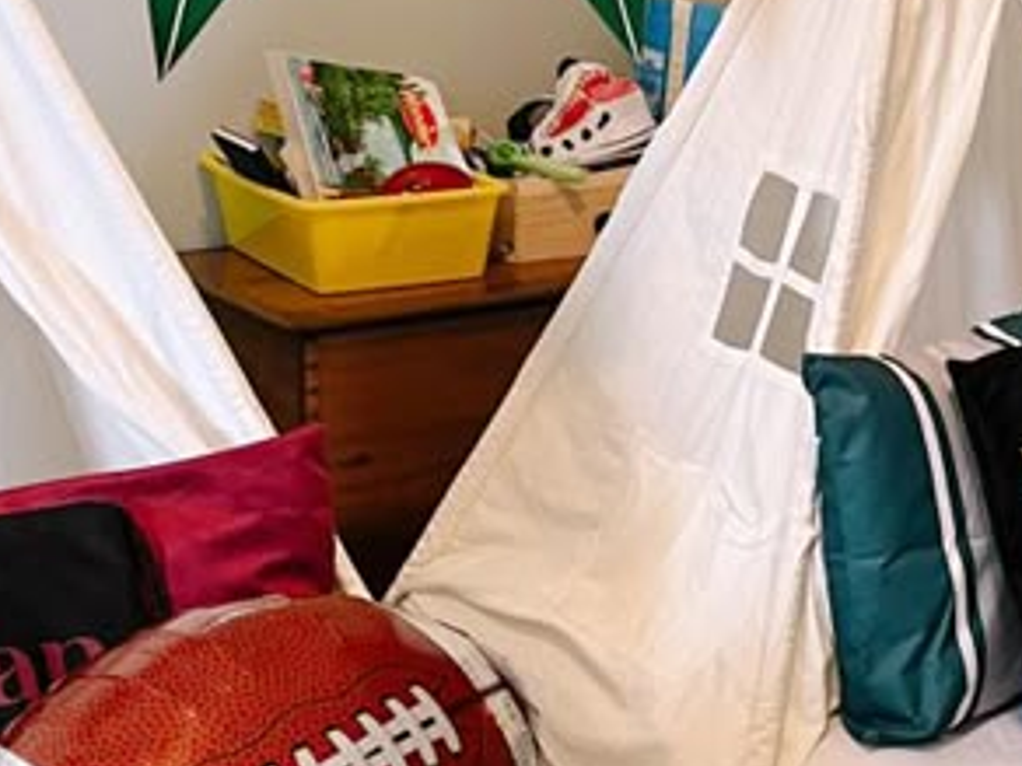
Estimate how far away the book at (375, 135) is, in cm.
339.6
